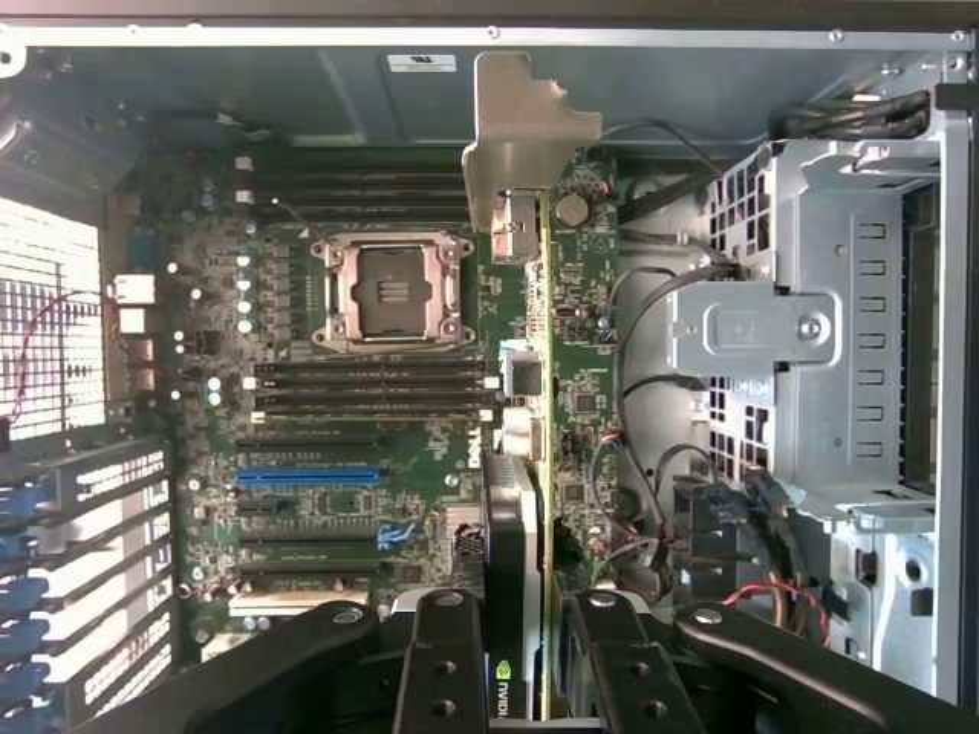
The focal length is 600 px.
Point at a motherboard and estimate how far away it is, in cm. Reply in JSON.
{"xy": [341, 343], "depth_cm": 38.0}
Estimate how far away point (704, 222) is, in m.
0.402
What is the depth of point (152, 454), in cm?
35.7
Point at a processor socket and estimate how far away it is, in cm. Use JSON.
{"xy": [392, 282], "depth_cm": 37.9}
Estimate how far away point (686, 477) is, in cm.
34.1
